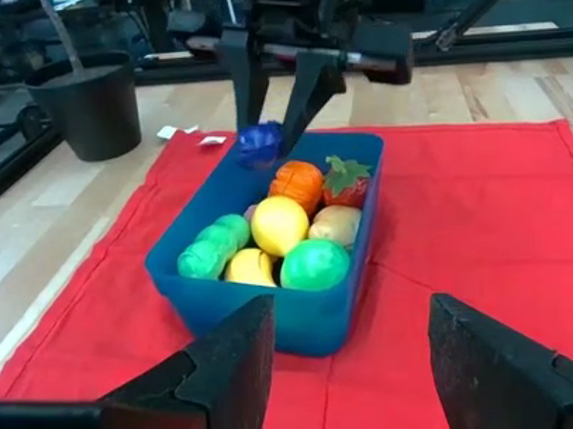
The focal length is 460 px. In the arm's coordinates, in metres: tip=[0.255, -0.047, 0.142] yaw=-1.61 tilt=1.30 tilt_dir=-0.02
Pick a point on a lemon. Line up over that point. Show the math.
Lemon: pixel (278, 224)
Spot straight below the gripper: below the image
Offset right in the image ≈ -0.033 m
Offset up in the image ≈ 0.196 m
Image right, in the arm's axes = (cos(yaw), sin(yaw)) = (cos(-1.61), sin(-1.61)) = (-0.039, -0.999)
Image up, in the arm's axes = (-sin(yaw), cos(yaw)) = (0.999, -0.039)
Move = offset right × image right + offset up × image up = -0.033 × (-0.039, -0.999) + 0.196 × (0.999, -0.039) = (0.197, 0.025) m
Target = tip + move = (0.255, -0.047) + (0.197, 0.025) = (0.452, -0.022) m
Length of the move = √(0.197² + 0.025²) = 0.199 m
Lined up already (within 0.02 m)? 0.199 ≥ 0.02, so no
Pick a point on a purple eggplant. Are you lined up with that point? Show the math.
Purple eggplant: pixel (255, 145)
Spot straight below the gripper: below the image
Offset right in the image ≈ -0.046 m
Offset up in the image ≈ 0.223 m
Image right, in the arm's axes = (cos(yaw), sin(yaw)) = (cos(-1.61), sin(-1.61)) = (-0.039, -0.999)
Image up, in the arm's axes = (-sin(yaw), cos(yaw)) = (0.999, -0.039)
Move = offset right × image right + offset up × image up = -0.046 × (-0.039, -0.999) + 0.223 × (0.999, -0.039) = (0.225, 0.037) m
Target = tip + move = (0.255, -0.047) + (0.225, 0.037) = (0.480, -0.010) m
Length of the move = √(0.225² + 0.037²) = 0.228 m
Lined up (within 0.02 m)? 0.228 ≥ 0.02, so no
